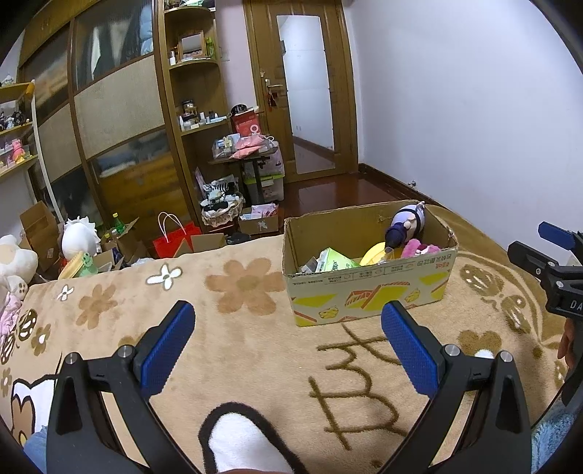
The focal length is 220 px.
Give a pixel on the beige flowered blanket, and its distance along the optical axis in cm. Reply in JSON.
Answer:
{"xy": [248, 350], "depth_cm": 29.4}

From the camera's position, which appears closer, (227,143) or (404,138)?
(227,143)

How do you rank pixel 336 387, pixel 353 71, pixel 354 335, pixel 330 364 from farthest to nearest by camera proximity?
pixel 353 71
pixel 354 335
pixel 330 364
pixel 336 387

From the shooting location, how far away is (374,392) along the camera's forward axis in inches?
8.39

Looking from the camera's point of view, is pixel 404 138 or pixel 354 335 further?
pixel 404 138

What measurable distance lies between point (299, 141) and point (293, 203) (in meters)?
0.684

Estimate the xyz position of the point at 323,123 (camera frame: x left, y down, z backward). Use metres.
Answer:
(-0.329, -1.092, -1.919)

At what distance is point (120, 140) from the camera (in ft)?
3.266

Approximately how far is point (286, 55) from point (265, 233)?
1.591 meters

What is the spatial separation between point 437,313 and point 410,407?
159 mm

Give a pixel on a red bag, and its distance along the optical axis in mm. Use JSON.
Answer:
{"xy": [175, 239], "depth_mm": 911}

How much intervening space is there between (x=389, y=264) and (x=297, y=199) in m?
1.598

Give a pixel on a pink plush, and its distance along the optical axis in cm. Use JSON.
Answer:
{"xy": [419, 249], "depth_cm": 29.1}

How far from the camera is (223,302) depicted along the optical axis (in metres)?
0.378

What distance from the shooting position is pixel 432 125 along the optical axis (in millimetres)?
1114

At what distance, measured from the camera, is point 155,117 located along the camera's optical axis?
1003 millimetres

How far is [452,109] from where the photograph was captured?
35.16 inches

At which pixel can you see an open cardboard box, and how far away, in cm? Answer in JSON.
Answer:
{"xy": [368, 288], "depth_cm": 27.3}

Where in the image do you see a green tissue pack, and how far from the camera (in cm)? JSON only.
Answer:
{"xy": [333, 261], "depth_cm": 29.1}

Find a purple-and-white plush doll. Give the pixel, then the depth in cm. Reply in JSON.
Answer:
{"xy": [406, 226], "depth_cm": 30.3}

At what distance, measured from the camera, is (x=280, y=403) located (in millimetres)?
222

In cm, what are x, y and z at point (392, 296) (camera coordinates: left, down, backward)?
(-14.6, 8.1, -28.3)

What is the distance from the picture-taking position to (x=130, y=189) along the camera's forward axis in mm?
1241
